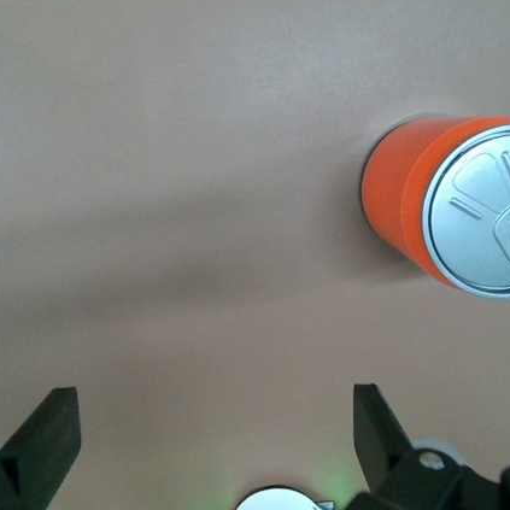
The arm's lateral step to align the jaws with the orange can located at (480,206) is 22.8 centimetres to the right.
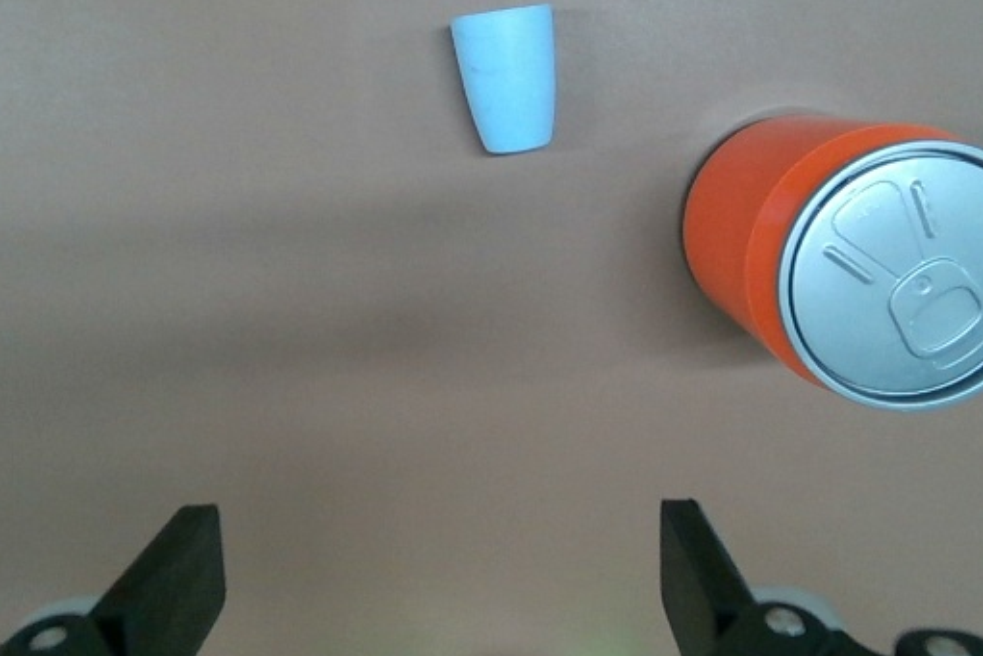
The arm's lateral step to align the jaws with the small light-blue cup is 2.5 centimetres to the right.
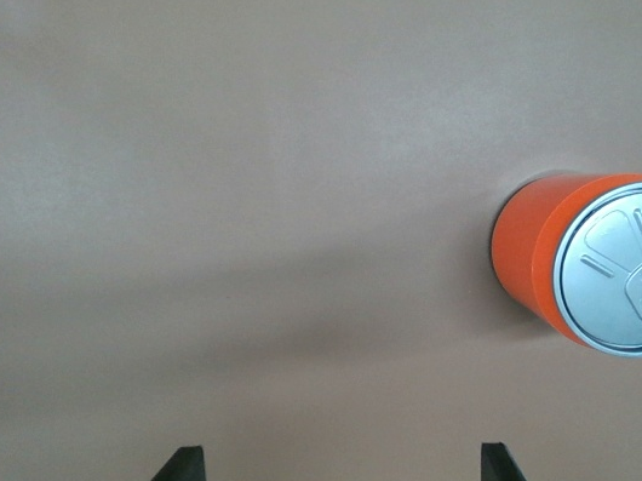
The arm's lateral step to align the jaws with the orange can located at (608,278) is 22.9 centimetres to the right.
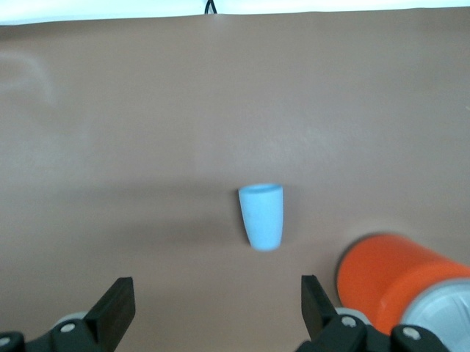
The arm's lateral step to align the jaws with the cup is 5.6 centimetres to the right.
